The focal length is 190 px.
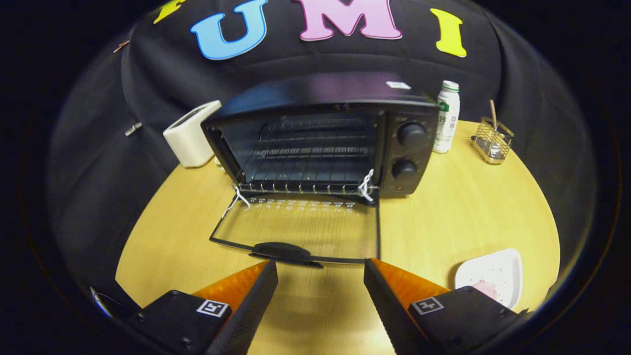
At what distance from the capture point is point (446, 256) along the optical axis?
0.665 ft

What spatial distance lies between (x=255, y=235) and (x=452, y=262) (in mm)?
323

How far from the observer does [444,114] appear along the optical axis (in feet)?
1.039

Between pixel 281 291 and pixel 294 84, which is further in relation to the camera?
pixel 294 84

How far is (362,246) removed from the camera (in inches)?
9.85

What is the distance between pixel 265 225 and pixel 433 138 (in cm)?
30.3

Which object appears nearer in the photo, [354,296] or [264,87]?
[354,296]

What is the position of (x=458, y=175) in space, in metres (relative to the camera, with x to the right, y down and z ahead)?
(0.301, -0.009, 0.316)

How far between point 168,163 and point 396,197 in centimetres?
90.0

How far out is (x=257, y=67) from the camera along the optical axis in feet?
1.813

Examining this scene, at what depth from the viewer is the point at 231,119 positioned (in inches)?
8.97

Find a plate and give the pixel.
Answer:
(493,268)

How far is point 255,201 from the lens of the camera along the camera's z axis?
1.188 feet

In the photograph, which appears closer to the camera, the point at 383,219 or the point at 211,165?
the point at 383,219

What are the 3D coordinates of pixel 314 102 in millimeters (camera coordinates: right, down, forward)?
(-1, -98, 200)

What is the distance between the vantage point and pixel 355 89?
0.222 meters

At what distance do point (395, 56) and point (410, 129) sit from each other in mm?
556

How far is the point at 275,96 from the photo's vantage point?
24.8 cm

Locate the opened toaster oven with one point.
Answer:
[324,136]
